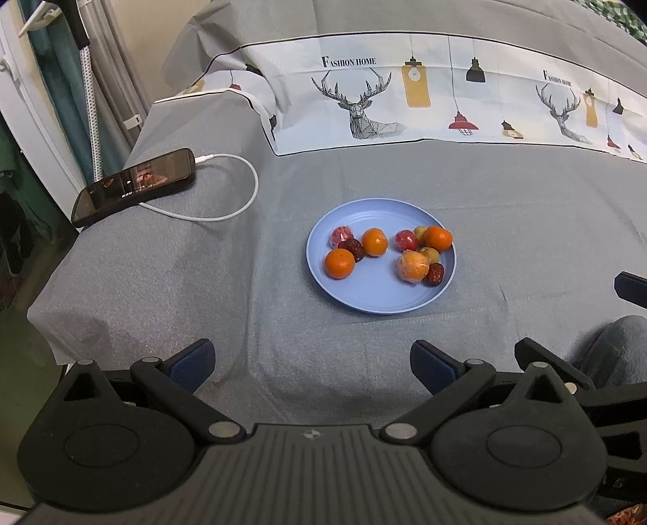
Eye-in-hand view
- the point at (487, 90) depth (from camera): 57.3 centimetres
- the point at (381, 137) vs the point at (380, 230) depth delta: 20.1 centimetres
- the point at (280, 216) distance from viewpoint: 48.5 centimetres
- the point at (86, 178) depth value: 71.9 centimetres
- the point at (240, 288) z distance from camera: 34.1 centimetres
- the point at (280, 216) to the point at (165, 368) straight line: 40.8 centimetres
